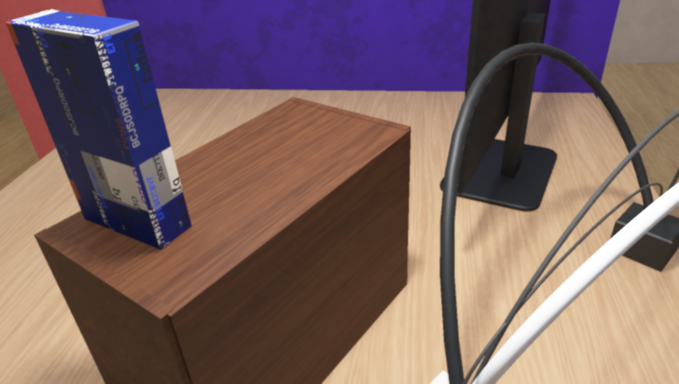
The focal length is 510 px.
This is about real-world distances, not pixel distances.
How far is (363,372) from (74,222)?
348 mm

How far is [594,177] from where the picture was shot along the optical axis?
91.5cm

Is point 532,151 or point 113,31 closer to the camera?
point 113,31

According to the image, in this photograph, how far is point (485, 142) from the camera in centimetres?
73.8

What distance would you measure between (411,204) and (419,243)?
10.6cm

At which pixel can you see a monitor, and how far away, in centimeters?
(500, 102), 77.5 centimeters

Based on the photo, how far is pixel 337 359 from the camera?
60.2 centimetres

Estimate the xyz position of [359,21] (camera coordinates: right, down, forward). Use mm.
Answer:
(46, -402, 1212)

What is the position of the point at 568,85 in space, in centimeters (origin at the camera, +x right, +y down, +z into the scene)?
(54.2, -25.3, 121.7)

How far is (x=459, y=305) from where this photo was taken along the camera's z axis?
67.6 centimetres

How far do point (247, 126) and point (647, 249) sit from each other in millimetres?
562

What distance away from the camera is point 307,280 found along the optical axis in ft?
1.630

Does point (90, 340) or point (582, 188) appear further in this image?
point (582, 188)

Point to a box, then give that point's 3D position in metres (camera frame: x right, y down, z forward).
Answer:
(105, 121), at (-0.168, -0.051, 0.369)

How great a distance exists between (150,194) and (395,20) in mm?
935

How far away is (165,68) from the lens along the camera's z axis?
135.9 cm

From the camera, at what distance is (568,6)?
3.687 feet

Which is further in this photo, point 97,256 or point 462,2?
point 462,2

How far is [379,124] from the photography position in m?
0.599
